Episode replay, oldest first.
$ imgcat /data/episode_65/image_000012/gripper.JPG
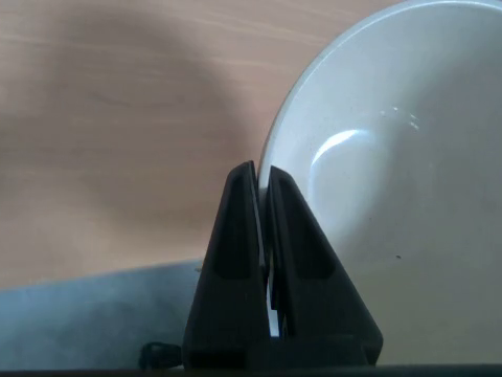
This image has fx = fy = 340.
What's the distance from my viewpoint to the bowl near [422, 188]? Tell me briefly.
Looks like 17.3 centimetres.

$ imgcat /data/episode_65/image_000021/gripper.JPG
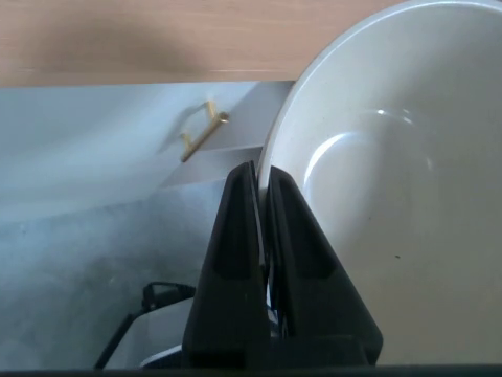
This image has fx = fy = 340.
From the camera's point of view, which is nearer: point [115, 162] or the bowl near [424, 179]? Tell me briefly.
The bowl near [424, 179] is closer.

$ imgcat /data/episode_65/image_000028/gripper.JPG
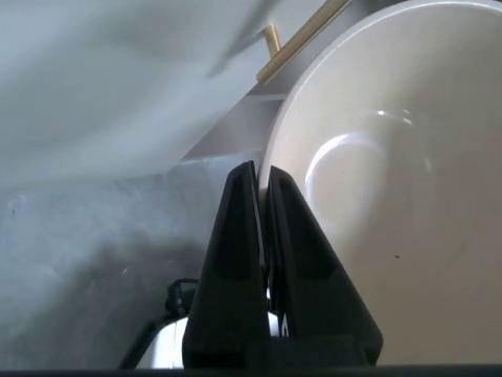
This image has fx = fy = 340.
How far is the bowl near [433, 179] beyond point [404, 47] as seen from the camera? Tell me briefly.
The gap is 3.4 centimetres.

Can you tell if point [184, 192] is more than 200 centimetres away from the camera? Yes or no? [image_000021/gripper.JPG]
no

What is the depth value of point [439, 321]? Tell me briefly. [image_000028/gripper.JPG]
Depth: 14.9 centimetres.

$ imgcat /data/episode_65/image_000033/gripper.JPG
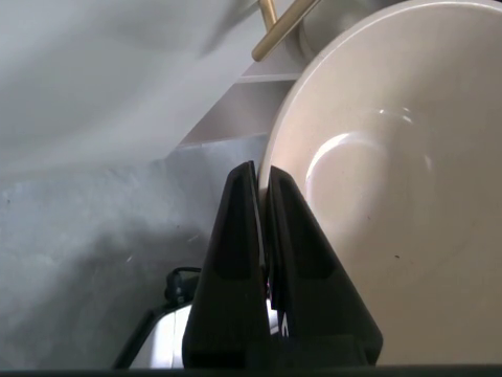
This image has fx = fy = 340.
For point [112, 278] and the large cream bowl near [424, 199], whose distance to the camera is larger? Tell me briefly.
Point [112, 278], by depth.

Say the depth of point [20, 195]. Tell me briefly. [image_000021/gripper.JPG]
It's 45.7 centimetres away.

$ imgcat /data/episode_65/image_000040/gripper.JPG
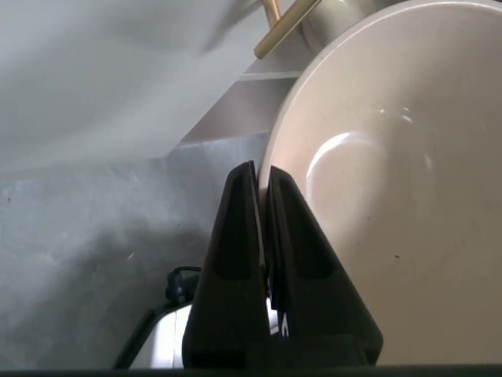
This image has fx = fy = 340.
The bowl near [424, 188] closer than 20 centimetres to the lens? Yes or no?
yes

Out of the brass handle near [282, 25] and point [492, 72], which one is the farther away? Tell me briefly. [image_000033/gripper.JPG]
The brass handle near [282, 25] lies farther out.

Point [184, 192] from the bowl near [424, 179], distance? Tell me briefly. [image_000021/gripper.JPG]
Estimated: 88.1 centimetres.

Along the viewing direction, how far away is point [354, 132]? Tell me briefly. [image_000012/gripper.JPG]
Depth: 16.7 centimetres.

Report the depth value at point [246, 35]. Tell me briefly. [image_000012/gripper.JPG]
Around 25.9 centimetres.

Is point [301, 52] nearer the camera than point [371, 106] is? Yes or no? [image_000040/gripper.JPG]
no

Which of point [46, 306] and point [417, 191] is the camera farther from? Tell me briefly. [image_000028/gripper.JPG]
Point [46, 306] is further.

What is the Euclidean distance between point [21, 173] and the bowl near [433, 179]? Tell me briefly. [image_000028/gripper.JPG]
46.5 centimetres

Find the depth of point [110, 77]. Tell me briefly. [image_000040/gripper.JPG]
Close to 25.9 centimetres.

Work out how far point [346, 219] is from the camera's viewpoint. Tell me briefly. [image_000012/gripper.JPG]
17.1 centimetres.

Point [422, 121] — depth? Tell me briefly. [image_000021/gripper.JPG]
The depth is 16.9 centimetres.

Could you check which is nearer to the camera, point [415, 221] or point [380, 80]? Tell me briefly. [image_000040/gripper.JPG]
Should be point [380, 80].

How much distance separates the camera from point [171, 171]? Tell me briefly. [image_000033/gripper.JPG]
76.3 centimetres from the camera.

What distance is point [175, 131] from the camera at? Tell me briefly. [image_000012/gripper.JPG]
20.4 centimetres from the camera.

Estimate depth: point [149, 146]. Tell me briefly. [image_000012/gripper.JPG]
Close to 19.3 centimetres.

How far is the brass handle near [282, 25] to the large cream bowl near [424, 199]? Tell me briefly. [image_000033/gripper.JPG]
The distance is about 14.0 centimetres.

